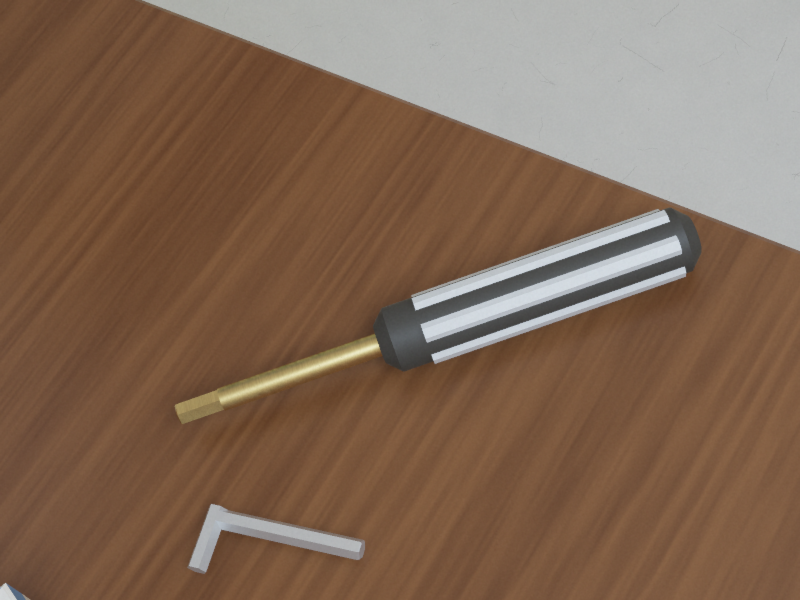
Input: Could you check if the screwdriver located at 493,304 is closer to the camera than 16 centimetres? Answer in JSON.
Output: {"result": false}
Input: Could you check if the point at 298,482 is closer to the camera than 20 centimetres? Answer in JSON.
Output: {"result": false}
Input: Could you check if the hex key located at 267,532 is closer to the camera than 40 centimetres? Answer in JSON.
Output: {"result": true}
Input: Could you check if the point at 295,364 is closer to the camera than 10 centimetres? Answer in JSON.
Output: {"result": false}
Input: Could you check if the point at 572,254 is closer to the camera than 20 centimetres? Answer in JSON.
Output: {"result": false}
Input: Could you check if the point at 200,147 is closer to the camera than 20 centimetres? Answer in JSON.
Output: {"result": false}
